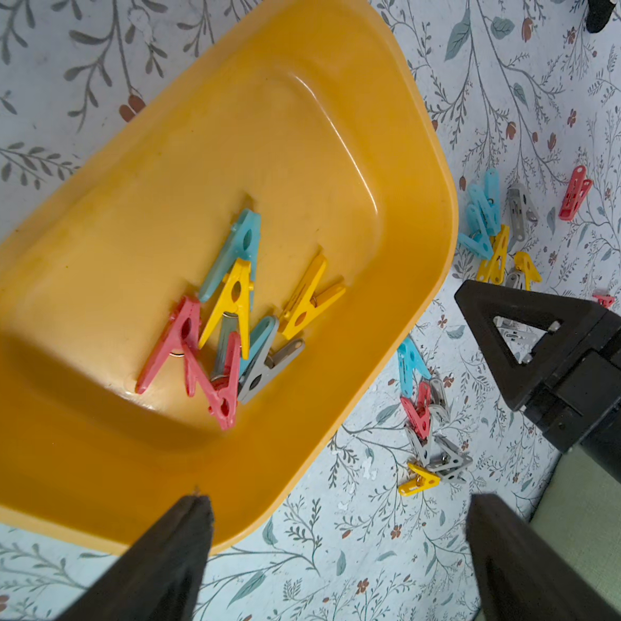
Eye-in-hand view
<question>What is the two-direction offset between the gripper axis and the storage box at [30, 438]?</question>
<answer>The gripper should go 0.137 m left and 0.026 m down.</answer>
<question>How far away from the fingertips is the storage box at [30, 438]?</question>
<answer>The fingertips are 0.149 m from the storage box.</answer>
